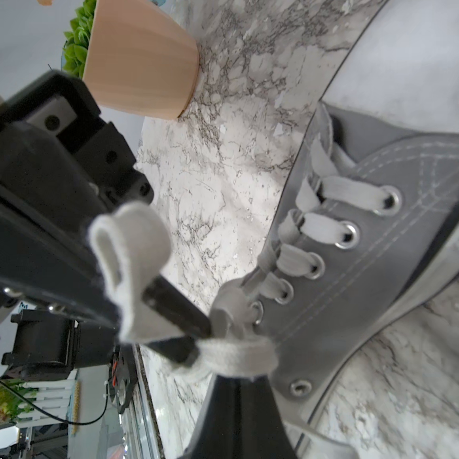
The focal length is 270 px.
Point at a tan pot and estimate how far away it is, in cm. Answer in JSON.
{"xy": [143, 57], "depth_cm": 30.0}
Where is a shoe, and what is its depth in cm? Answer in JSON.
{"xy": [436, 125], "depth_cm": 7.9}
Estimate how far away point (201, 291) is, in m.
0.264
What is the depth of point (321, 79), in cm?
17.5
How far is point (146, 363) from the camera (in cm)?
35.8
